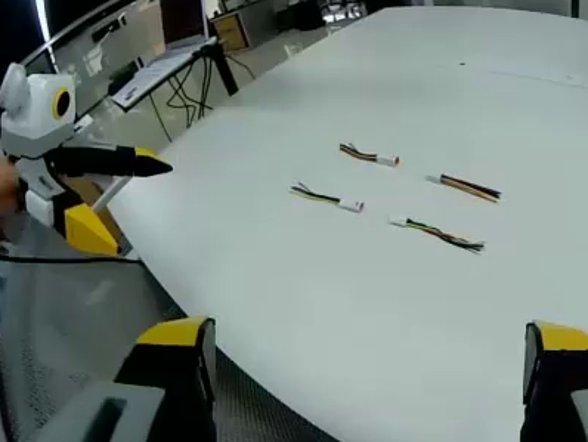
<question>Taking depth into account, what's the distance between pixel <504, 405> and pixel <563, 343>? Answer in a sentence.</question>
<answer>Measured point to point, pixel <504, 405> and pixel <563, 343> are 127 millimetres apart.</answer>
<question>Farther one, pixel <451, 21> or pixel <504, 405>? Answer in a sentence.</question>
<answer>Ranking pixel <451, 21> and pixel <504, 405> by depth, the farther comes out as pixel <451, 21>.</answer>
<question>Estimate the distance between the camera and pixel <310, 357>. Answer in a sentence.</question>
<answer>The depth at pixel <310, 357> is 234 millimetres.</answer>
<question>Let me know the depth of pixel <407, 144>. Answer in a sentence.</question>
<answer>Measured from the camera, pixel <407, 144> is 367 millimetres away.</answer>
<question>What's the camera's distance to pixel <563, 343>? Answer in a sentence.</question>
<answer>The depth at pixel <563, 343> is 68 millimetres.</answer>
